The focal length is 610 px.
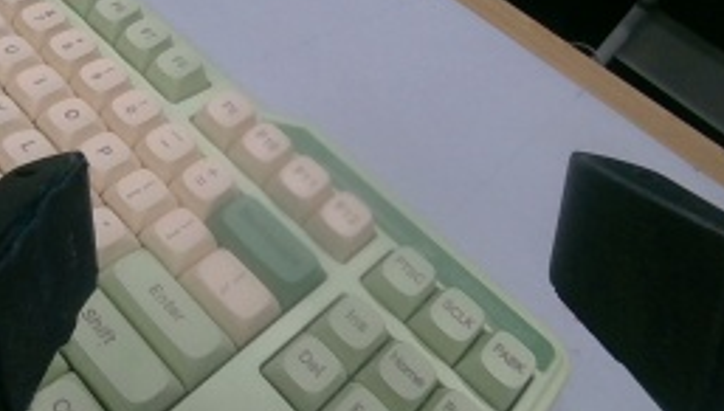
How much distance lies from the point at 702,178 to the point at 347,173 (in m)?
0.271

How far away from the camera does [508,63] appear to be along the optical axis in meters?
0.401

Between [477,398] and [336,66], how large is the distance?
19.6 cm

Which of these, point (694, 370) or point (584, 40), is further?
point (584, 40)

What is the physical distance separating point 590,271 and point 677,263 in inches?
0.65

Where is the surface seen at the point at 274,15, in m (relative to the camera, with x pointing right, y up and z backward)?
(-0.050, 0.107, -0.337)

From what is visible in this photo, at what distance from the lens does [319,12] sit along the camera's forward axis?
0.356m

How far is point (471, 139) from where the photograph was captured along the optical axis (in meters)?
0.330

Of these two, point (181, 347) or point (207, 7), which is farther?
point (207, 7)

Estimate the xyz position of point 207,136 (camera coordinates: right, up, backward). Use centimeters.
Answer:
(-5.5, 2.5, -21.1)

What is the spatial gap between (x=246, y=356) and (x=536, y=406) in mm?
90

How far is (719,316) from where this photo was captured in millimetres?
76

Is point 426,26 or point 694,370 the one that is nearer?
point 694,370

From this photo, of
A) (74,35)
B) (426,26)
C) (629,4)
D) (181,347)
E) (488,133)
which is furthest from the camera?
(629,4)

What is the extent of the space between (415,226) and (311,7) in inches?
7.51

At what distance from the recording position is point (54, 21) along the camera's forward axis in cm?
21.1

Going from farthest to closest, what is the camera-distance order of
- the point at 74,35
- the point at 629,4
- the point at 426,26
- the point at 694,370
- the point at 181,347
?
the point at 629,4 > the point at 426,26 > the point at 74,35 > the point at 181,347 > the point at 694,370

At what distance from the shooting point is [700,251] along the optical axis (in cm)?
7.9

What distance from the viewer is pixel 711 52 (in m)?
1.522

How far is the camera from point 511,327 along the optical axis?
8.17 inches

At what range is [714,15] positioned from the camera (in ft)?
4.848

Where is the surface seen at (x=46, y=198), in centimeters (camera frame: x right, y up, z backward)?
(-4.2, 0.1, -7.7)

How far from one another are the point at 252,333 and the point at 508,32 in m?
0.361
